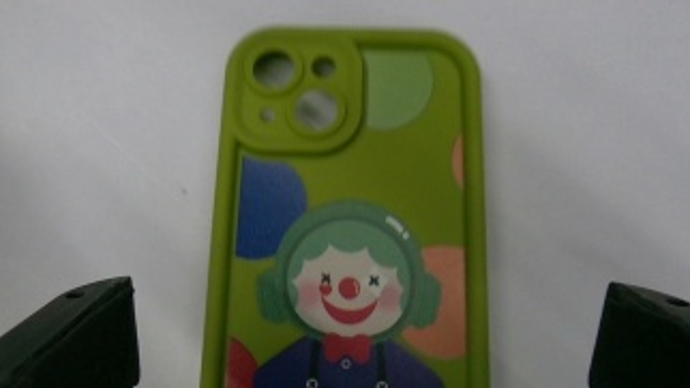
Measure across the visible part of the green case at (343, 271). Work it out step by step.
True span: about 7.4 cm
Edge pixels: (211, 271), (485, 271)
Span in the image = 485 - 211 = 274 px
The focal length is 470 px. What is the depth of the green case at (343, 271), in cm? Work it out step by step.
Distance = focal length * true span / span in the image = 470 * 7.4 / 274 = 12.7 cm
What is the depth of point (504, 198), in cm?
13.8
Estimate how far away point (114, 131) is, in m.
0.15
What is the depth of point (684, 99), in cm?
14.1
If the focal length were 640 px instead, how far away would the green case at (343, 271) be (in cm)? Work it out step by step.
Distance = focal length * true span / span in the image = 640 * 7.4 / 274 = 17.3 cm
